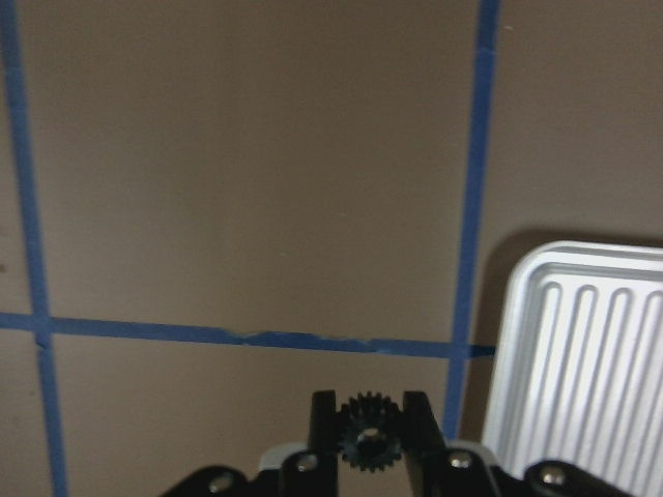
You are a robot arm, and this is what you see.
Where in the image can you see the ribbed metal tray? [580, 342]
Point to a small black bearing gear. [365, 436]
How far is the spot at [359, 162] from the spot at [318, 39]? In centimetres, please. About 6 centimetres, straight-line.
